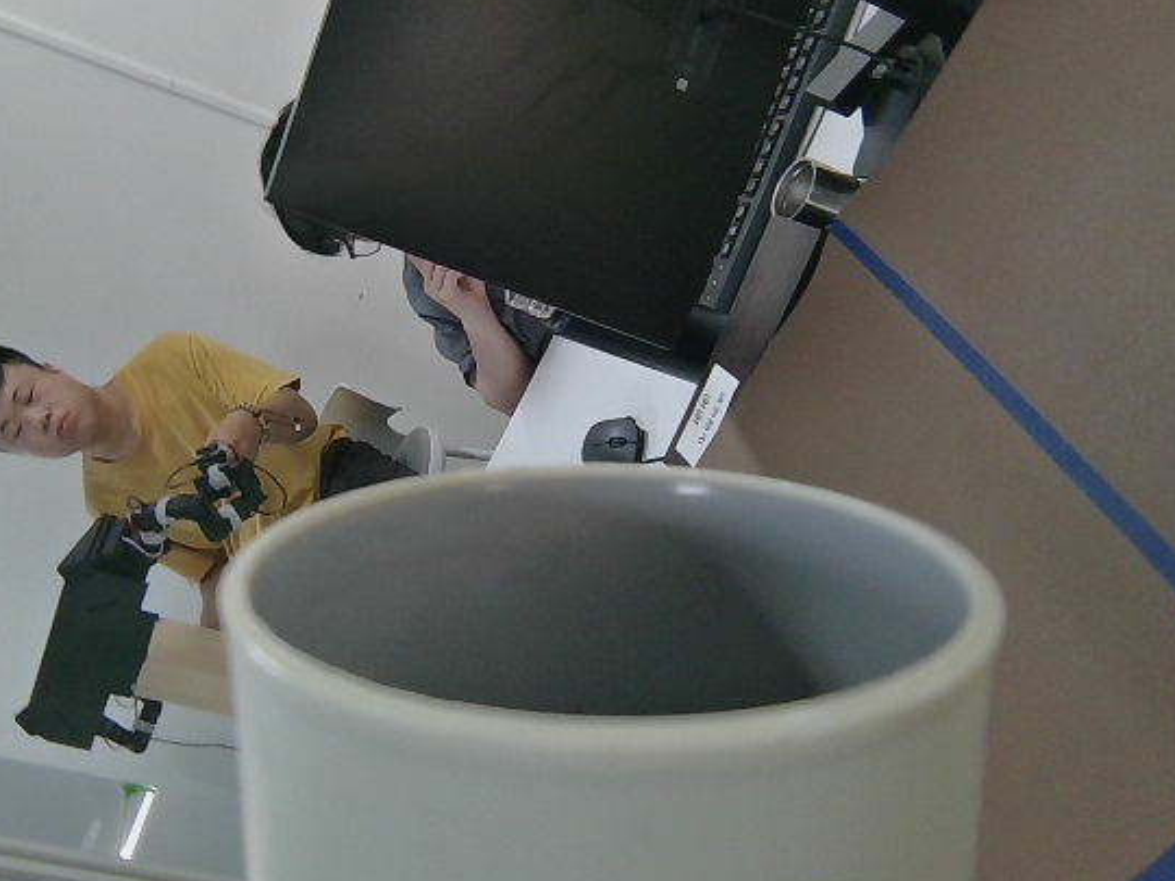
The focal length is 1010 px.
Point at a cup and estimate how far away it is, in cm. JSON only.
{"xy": [608, 751], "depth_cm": 8.0}
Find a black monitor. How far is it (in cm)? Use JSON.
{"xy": [564, 75], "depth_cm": 68.3}
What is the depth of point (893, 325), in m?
0.571
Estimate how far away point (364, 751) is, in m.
0.086
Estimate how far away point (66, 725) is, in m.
1.604
